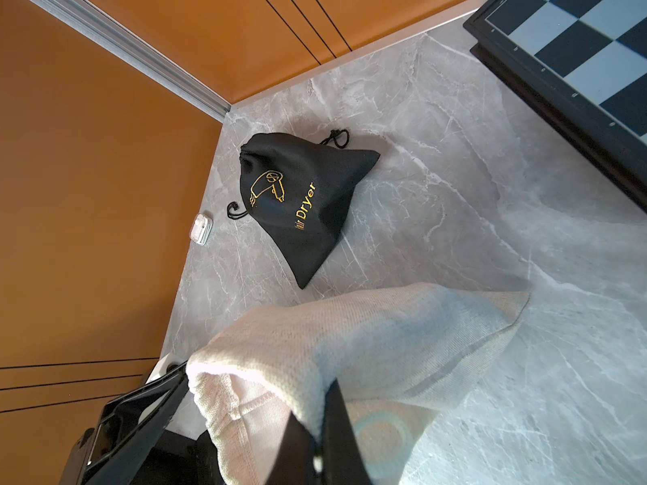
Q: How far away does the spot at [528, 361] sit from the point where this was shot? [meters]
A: Roughly 0.230 m.
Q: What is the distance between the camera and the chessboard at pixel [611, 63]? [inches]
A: 8.2 in, roughly.
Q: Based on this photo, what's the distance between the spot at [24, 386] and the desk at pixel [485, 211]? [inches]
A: I get 31.9 in.
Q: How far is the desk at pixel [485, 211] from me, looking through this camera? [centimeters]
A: 27.4 cm.
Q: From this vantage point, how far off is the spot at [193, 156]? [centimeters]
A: Depth: 69.6 cm.
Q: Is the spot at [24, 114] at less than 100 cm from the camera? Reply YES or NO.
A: YES
